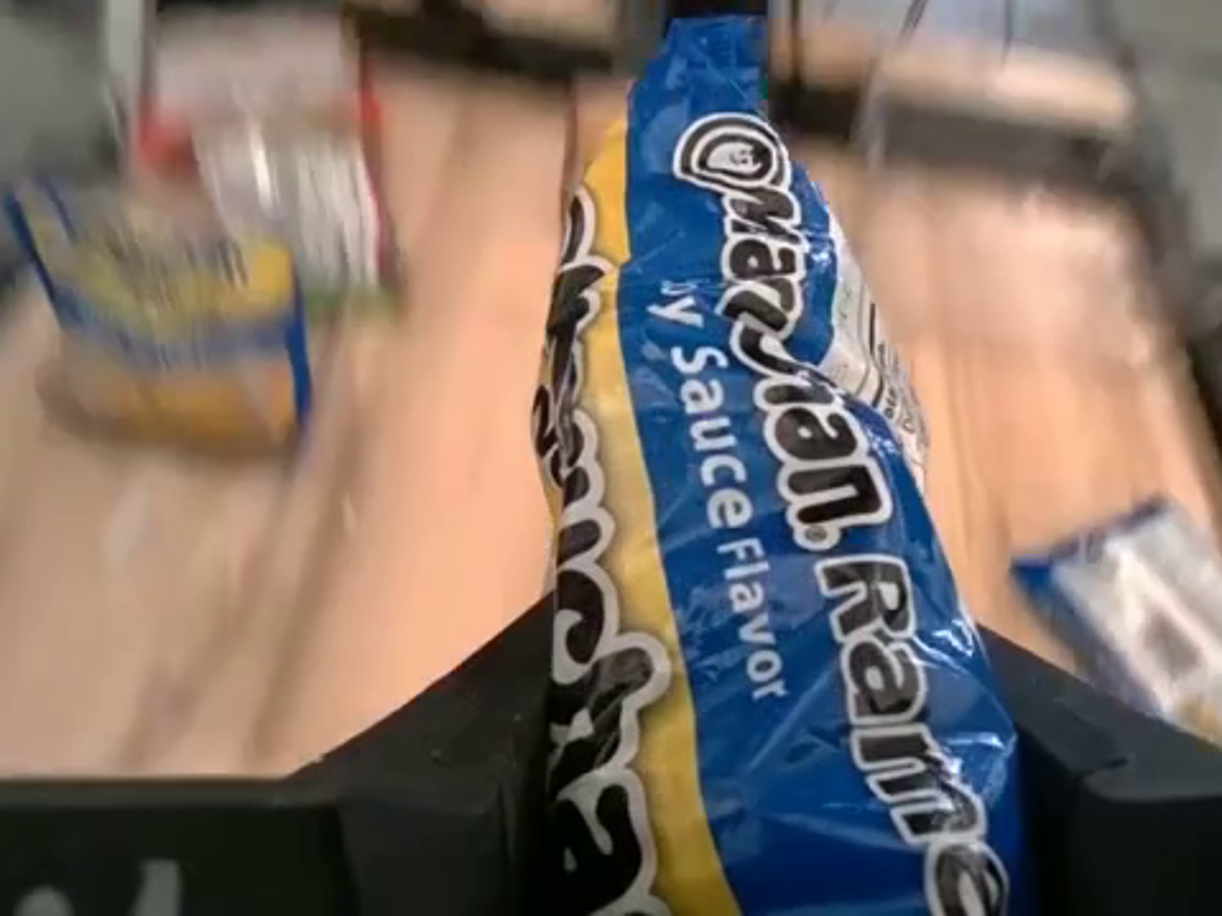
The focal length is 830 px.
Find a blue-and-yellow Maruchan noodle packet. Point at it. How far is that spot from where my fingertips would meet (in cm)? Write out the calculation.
Where the fingertips would meet: at (737, 603), depth ≈ 10.9 cm
Blue-and-yellow Maruchan noodle packet: at (182, 366), depth ≈ 38.3 cm
Ahead = object depth - fingertip depth = 38.3 - 10.9 = 27.4 cm
Right of the fingertips ≈ -23.2 cm
Down from the fingertips ≈ -6.4 cm
Distance = sqrt(ahead^2 + right^2 + down^2) = sqrt(27.4^2 + (-23.2)^2 + (-6.4)^2) = 36.5 cm
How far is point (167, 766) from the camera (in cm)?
34.1
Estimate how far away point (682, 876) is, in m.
0.06
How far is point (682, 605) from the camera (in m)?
0.07
